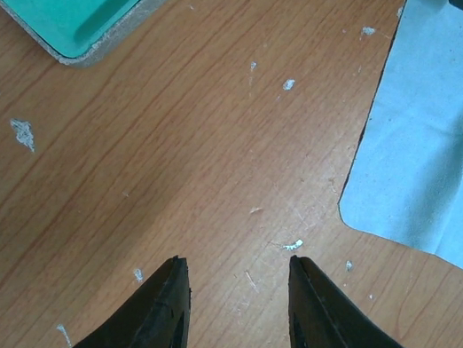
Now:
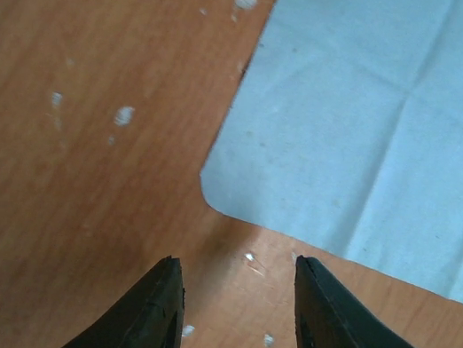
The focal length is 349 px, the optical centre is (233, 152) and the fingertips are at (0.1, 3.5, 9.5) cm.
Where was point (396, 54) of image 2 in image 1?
[450, 115]
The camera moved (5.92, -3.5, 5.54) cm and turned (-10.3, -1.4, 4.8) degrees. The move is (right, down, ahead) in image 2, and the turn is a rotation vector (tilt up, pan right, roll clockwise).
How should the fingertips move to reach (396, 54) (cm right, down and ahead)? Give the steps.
In image 1: (450, 115)
Lens distortion: small
With the camera's turn undone = (450, 115) rotated by (10.3, 1.4, -4.8) degrees = (465, 29)
Disparity in x = 465 - 396 = 69 px
Pixels from centre = 465 - 233 = 232 px
Depth = (focal length * move right - pixels from centre * move ahead) / disparity = (349 * 5.92 - 232 * 5.54) / 69 = (2066.08 - 1285.28) / 69 = 780.8 / 69 = 11.3 cm
Right of the camera = (x - centre x) * depth / focal length = (396 - 233) * 11.3 / 349 = 5.3 cm
Down from the camera = (y - centre y) * depth / focal length = (54 - 152) * 11.3 / 349 = -3.2 cm
Offset = (right, down, depth) - fingertips = (5.3, -3.2, 11.3) - (0.1, 3.5, 9.5) = (5.2, -6.7, 1.8) cm
If I closed now, would that point be between the fingertips? no
